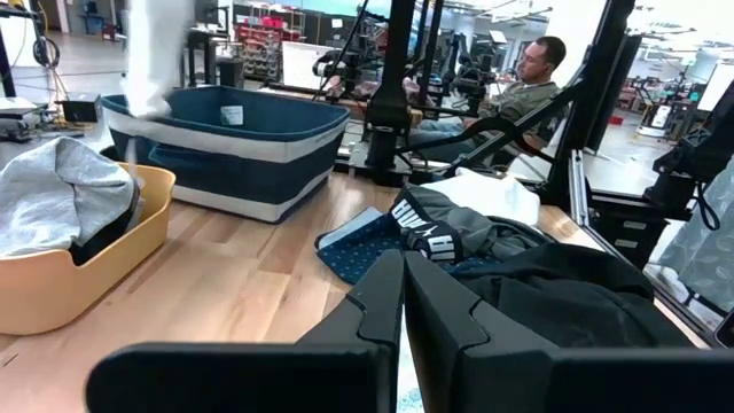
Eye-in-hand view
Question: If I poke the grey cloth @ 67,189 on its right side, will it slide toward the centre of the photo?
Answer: No.

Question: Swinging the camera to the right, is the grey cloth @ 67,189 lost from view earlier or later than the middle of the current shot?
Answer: Earlier.

